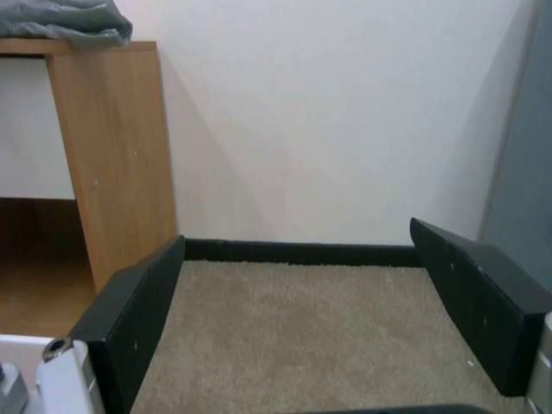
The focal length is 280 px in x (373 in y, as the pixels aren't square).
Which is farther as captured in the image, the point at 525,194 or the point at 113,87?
the point at 525,194

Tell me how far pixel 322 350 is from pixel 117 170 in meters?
0.481

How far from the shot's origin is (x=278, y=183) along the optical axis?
744mm

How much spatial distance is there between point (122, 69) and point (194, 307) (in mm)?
416

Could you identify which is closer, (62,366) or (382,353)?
(62,366)

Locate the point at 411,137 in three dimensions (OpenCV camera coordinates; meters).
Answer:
(0.343, -0.137, 0.705)

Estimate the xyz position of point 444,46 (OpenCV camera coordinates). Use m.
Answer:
(0.389, -0.283, 0.643)

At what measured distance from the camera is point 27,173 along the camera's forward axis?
39.9cm

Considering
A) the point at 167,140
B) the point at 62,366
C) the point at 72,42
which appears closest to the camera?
the point at 62,366

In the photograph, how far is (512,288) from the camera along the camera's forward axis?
0.076 metres

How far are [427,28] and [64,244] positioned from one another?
0.973 metres

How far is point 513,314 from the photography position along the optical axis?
0.072 meters

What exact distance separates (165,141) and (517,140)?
855mm

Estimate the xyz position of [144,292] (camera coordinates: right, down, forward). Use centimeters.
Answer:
(-4.3, 2.0, 9.1)

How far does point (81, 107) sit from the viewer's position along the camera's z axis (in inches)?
15.85

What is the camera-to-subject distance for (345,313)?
674 millimetres

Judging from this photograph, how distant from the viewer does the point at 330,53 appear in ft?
2.127

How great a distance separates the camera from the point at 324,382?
0.543m

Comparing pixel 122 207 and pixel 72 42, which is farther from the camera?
pixel 122 207

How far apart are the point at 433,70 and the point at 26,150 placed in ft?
2.597

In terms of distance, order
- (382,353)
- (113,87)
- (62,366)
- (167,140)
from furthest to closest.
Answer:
(167,140) > (382,353) > (113,87) > (62,366)

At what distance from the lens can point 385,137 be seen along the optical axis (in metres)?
0.705

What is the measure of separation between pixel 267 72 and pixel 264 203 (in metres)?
0.251
